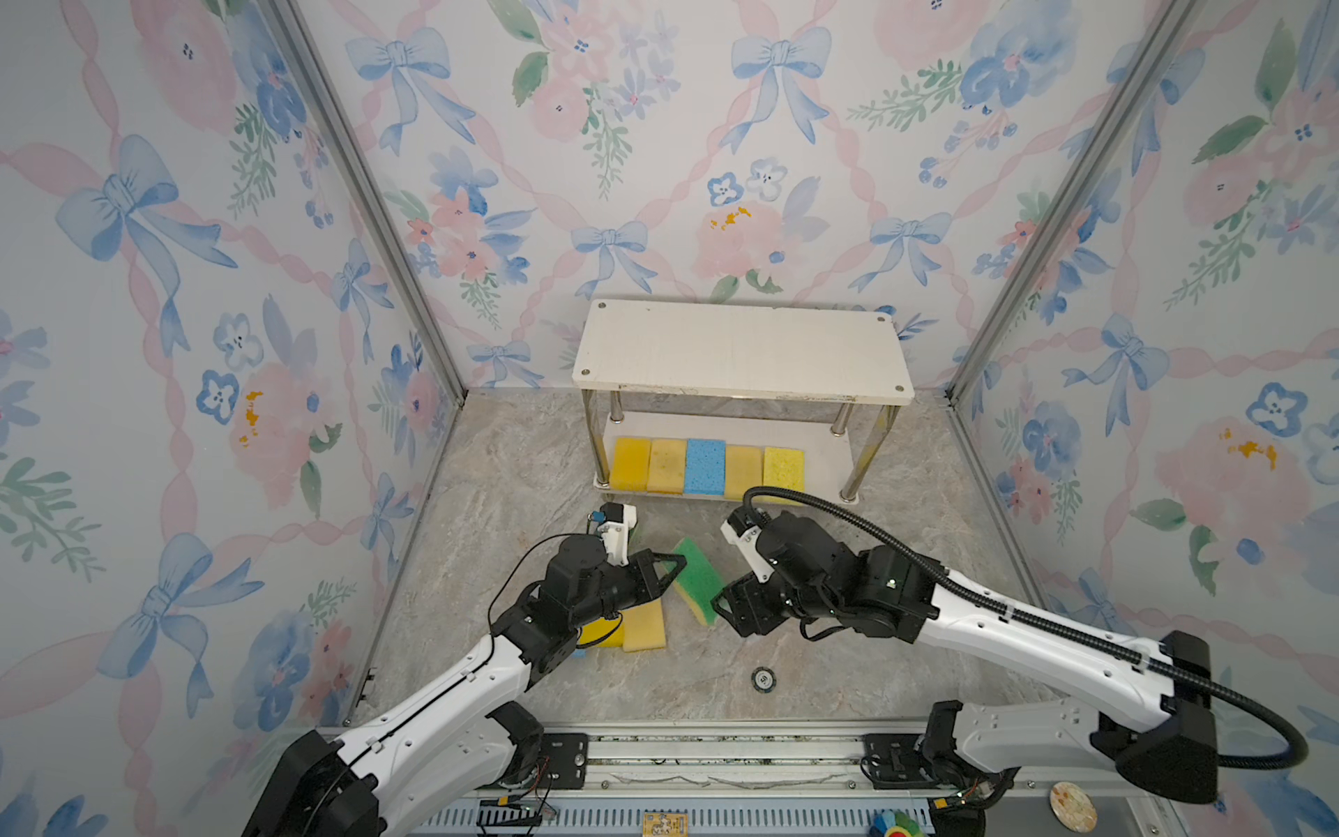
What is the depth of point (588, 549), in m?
0.62
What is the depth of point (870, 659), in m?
0.85
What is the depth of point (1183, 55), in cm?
71.2
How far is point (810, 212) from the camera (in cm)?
94.4
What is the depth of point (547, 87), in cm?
79.3
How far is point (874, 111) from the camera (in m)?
0.82
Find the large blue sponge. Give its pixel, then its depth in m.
(704, 459), 1.009 m
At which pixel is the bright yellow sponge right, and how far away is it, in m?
(628, 464), 0.981 m
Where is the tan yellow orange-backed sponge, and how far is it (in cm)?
(667, 458), 100.2 cm
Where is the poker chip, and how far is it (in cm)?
(762, 680), 83.0 cm
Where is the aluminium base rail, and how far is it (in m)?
(598, 779), 0.744 m
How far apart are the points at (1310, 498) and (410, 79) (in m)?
1.25
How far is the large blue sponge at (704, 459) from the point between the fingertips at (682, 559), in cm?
27.4
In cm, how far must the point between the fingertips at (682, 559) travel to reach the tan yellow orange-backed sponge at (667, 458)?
26.6
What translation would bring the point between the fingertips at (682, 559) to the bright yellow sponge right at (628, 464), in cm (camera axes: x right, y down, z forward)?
-9.9, -13.6, 19.9
